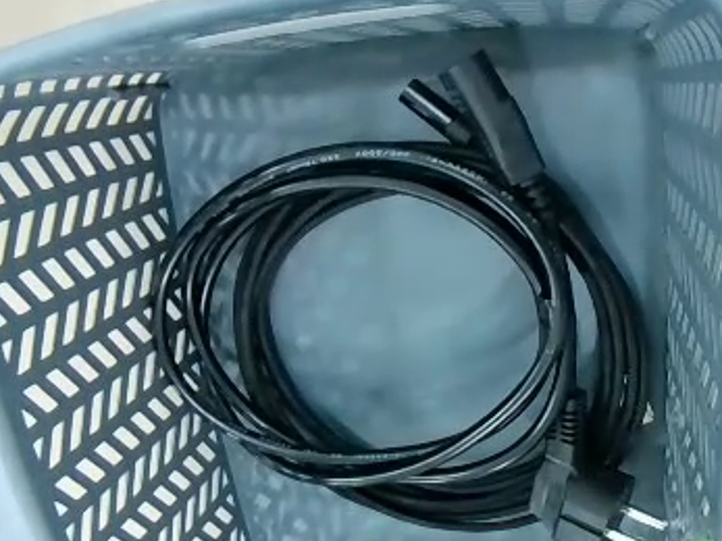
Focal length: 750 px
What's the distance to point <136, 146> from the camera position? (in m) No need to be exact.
0.29 m
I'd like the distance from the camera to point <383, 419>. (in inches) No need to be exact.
13 in
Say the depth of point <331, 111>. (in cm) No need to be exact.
29 cm
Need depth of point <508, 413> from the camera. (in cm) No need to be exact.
26 cm
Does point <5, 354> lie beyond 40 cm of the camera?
No
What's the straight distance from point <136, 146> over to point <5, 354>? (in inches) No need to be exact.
4 in
